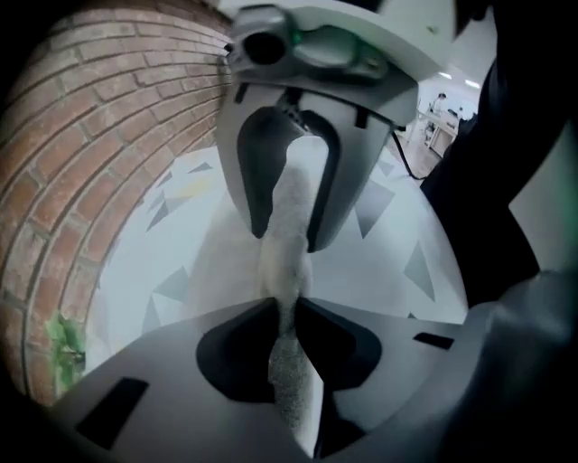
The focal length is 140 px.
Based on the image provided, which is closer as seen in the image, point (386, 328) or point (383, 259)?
point (386, 328)

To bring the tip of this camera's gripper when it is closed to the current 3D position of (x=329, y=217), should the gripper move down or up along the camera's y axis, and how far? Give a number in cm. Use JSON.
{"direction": "up", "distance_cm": 6.5}

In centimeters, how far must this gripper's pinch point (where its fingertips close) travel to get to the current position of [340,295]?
4.6

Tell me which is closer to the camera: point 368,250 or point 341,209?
point 341,209

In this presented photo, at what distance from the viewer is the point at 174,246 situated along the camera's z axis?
0.160 m

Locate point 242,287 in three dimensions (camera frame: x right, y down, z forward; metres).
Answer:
(-0.044, 0.056, 0.129)

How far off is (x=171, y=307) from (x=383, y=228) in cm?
27.4

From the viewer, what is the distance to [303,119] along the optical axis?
7.7 cm

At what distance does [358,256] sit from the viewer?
13.8 centimetres

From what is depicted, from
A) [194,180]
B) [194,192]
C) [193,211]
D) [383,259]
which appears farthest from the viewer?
[194,180]

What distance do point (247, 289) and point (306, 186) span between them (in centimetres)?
15.6

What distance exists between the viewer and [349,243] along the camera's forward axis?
0.481 ft

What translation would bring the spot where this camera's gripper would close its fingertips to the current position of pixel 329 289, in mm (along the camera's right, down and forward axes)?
(34, 2, 12)

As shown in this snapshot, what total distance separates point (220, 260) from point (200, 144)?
21.01 inches

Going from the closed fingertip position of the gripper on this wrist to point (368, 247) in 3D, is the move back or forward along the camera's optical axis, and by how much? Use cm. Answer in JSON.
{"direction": "forward", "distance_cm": 3.2}

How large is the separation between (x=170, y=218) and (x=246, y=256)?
0.552ft

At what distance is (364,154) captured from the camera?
0.072 metres

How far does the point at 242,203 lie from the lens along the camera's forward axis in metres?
0.112

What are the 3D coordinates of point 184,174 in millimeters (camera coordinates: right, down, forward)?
(-244, -140, 269)

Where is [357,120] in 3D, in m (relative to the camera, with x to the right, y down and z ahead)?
(0.043, -0.068, 0.063)

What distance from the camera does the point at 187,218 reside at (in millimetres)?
187

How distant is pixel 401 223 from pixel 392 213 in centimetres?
1.9

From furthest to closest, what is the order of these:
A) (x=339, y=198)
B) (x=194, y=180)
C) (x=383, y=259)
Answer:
(x=194, y=180)
(x=383, y=259)
(x=339, y=198)

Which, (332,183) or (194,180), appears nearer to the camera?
(332,183)

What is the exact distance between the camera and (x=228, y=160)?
0.328ft

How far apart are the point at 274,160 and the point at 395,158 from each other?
317mm

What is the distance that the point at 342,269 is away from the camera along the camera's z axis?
0.132m
